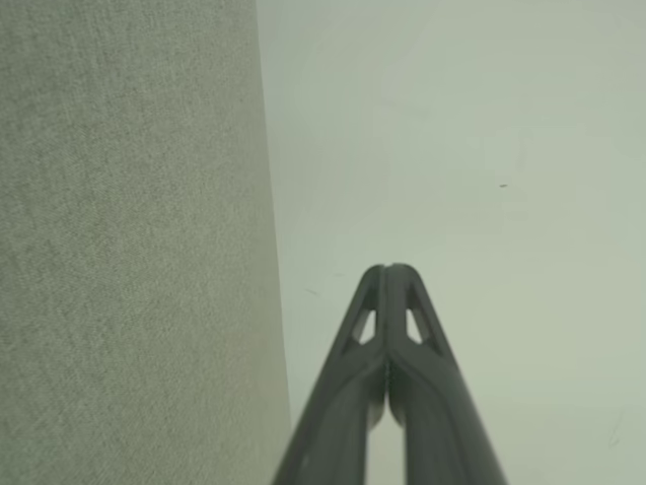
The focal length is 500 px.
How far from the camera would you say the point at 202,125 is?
0.699ft

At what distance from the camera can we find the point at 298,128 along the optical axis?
52.7 cm

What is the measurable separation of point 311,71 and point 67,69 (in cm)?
39.0

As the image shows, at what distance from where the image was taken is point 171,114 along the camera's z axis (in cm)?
18.9

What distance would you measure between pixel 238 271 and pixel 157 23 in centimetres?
12.9

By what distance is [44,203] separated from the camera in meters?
0.135

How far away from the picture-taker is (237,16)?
241mm

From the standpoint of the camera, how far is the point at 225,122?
234mm

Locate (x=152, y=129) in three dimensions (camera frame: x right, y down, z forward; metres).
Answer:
(-0.059, -0.040, 0.178)

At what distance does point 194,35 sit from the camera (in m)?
0.200

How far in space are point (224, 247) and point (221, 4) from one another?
11.1 cm

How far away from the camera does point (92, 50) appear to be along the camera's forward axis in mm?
145

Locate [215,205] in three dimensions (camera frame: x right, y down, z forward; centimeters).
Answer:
(-4.8, -1.7, 23.0)

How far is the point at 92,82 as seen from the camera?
0.479 feet

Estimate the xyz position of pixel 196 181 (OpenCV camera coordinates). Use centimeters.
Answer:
(-5.3, -2.6, 21.2)
